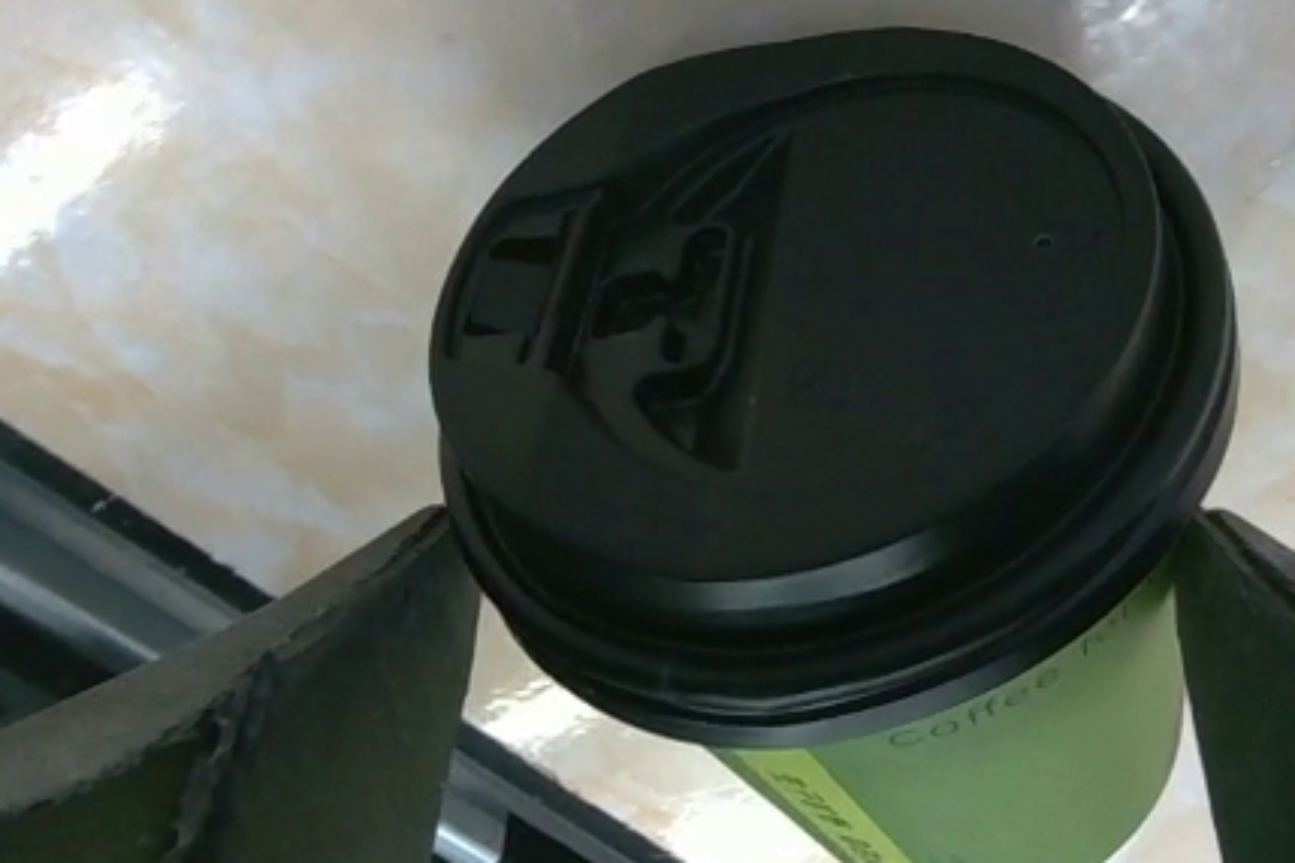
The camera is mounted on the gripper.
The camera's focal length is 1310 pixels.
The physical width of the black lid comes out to 8 cm.
